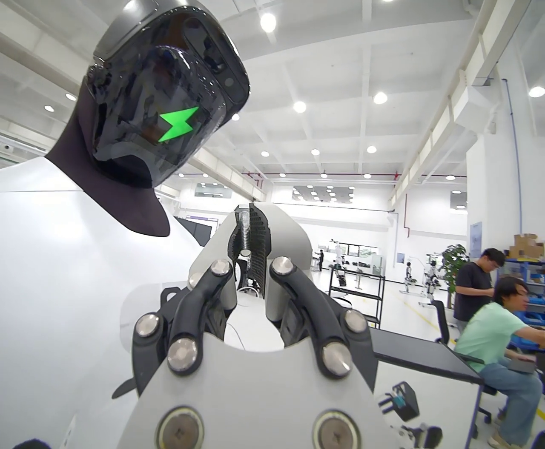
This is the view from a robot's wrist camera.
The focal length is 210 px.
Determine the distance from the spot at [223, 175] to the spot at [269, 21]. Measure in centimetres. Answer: Approximately 434.3cm
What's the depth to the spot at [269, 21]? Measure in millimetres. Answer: Approximately 3189mm
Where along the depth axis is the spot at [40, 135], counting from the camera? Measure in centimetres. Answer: Approximately 463.6cm
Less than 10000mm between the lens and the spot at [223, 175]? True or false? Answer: True
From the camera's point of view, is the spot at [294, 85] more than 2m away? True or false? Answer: True
